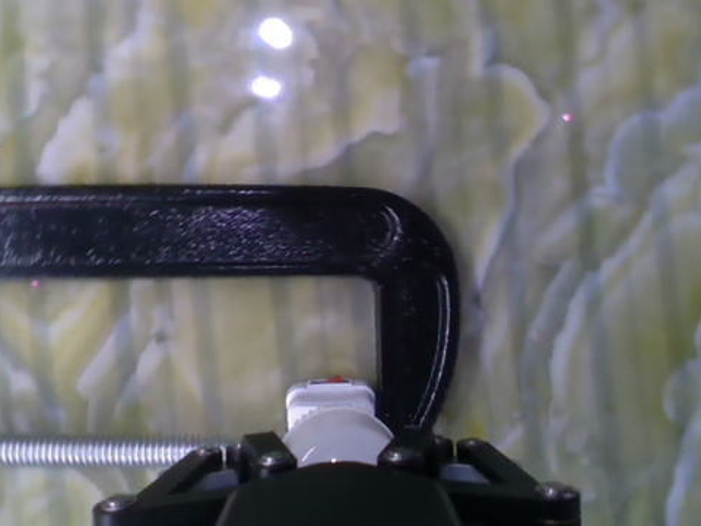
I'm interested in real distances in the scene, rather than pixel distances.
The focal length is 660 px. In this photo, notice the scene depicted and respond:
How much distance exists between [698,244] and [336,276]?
189 millimetres

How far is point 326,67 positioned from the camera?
33.6 cm

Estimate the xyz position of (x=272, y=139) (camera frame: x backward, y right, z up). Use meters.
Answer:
(-0.333, -0.040, 0.063)

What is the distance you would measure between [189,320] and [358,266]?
8.9 centimetres

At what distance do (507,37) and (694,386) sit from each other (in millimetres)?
205

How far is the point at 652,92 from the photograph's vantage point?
345 millimetres

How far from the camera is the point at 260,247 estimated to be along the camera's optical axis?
0.318 m

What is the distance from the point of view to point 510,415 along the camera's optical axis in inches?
13.36

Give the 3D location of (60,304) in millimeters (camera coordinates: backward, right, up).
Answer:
(-326, -143, -20)

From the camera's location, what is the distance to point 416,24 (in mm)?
339

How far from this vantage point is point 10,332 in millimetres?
324

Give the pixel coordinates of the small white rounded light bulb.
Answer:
(336, 428)

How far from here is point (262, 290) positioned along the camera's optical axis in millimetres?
333

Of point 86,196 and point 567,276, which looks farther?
point 567,276

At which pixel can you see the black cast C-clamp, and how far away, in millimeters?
[181,233], 316 millimeters

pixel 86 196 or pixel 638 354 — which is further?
pixel 638 354

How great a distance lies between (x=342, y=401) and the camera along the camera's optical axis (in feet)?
0.959

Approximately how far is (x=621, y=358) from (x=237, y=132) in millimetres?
229
